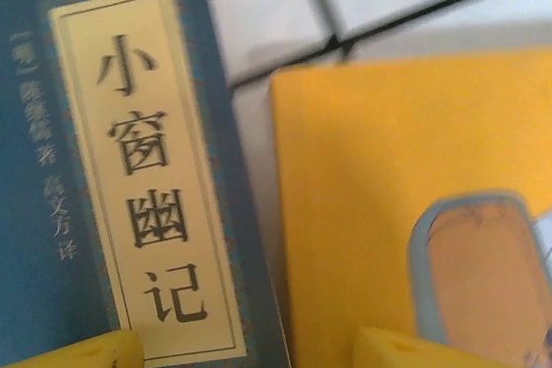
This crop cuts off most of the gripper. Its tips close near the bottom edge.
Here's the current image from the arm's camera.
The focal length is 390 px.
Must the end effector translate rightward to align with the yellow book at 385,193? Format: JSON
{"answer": true}

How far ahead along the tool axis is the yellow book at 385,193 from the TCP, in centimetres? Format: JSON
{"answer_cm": 2.4}

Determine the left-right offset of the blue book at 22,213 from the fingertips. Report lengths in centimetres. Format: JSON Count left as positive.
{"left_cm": 5.6}

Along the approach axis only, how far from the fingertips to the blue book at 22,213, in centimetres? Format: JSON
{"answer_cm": 1.8}

